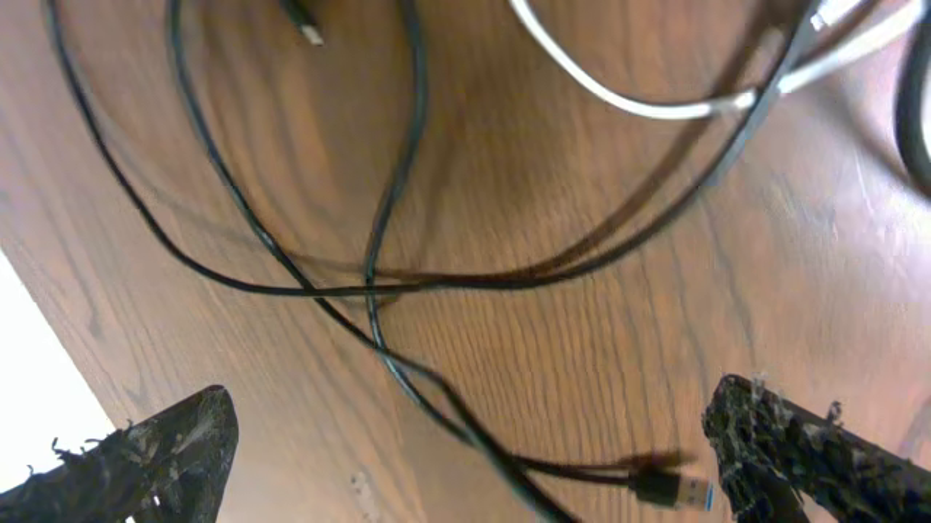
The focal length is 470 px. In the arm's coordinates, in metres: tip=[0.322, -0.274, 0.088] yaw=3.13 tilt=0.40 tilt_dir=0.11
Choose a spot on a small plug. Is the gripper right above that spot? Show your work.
Small plug: pixel (671, 491)
Where the gripper would land: (566, 239)
Gap right in the image ≈ 0.059 m
Gap up in the image ≈ -0.116 m
Image right, in the arm's axes = (cos(yaw), sin(yaw)) = (cos(3.13), sin(3.13)) = (-1.000, 0.012)
Image up, in the arm's axes = (-sin(yaw), cos(yaw)) = (-0.012, -1.000)
Move = gap right × image right + gap up × image up = 0.059 × (-1.000, 0.012) + (-0.116) × (-0.012, -1.000) = (-0.058, 0.117) m
New position = tip + move = (0.322, -0.274) + (-0.058, 0.117) = (0.264, -0.157) m
Distance to move = √((-0.058)² + 0.117²) = 0.131 m
Lined up (within 0.02 m)? 0.131 ≥ 0.02, so no
